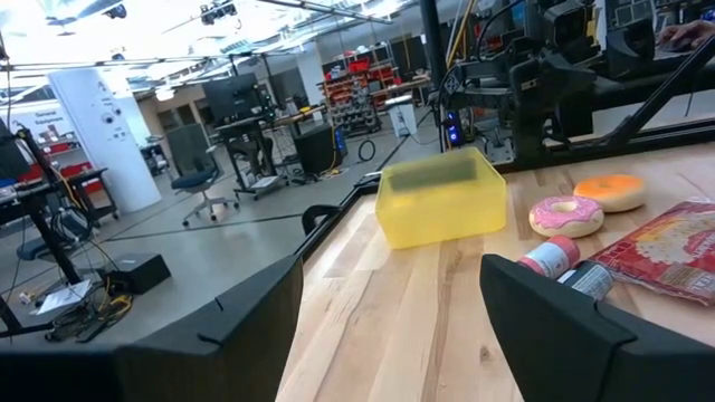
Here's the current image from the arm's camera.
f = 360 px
gripper to the pink donut: go left or go right?
Right.

gripper to the red snack bag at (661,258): go left or go right?
Right.

Can you tell how far the red snack bag is from the camera?
About 33.4 cm.

